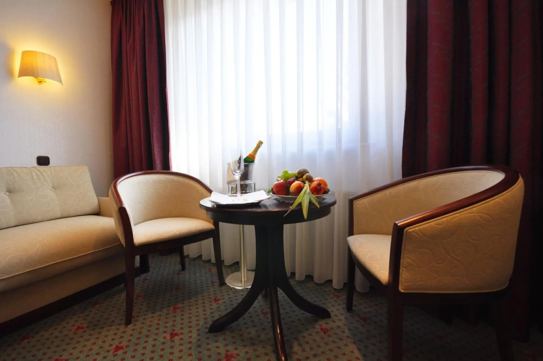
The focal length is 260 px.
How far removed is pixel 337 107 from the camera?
70.2 inches

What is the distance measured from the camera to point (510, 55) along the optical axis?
1.31m

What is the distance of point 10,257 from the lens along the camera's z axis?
4.14ft

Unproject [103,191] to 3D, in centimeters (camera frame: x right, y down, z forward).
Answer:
(-188, 12, 290)

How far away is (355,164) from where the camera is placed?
180 cm

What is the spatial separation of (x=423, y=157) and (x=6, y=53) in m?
3.32

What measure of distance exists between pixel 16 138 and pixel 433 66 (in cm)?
321

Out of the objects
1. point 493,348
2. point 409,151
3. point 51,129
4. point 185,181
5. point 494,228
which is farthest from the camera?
point 51,129

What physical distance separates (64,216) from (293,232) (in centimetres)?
179

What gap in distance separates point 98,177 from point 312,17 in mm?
2659

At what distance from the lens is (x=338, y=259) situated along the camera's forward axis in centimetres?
182

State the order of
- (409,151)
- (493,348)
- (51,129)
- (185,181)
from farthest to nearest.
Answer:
(51,129) > (185,181) > (409,151) > (493,348)

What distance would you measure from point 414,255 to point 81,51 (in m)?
3.42

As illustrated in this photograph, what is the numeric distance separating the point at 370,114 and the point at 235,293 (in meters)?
1.53

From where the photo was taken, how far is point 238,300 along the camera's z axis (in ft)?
5.57

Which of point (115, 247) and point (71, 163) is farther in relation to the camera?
point (71, 163)

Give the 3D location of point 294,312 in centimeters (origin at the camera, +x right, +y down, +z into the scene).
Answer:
(13, 79, 154)

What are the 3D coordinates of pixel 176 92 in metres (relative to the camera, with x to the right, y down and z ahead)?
(-0.92, -0.85, 2.50)

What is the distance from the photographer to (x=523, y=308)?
127 cm

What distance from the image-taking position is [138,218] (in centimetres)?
191

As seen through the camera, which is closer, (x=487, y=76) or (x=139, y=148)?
(x=487, y=76)

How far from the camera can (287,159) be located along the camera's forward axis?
6.59ft
